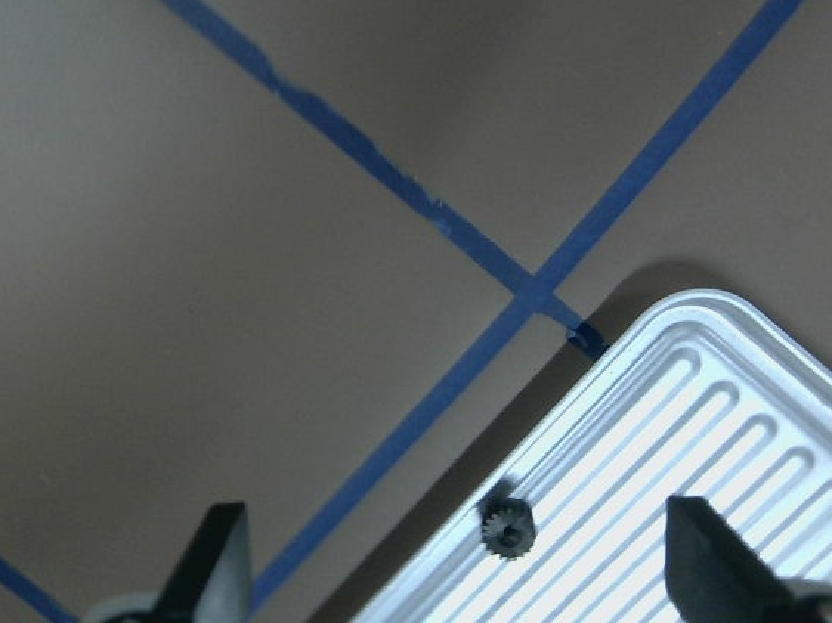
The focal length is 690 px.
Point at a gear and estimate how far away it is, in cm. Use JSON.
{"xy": [509, 533], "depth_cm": 26.9}
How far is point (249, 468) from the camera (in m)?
0.284
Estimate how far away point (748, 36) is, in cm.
24.6
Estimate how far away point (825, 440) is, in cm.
26.5
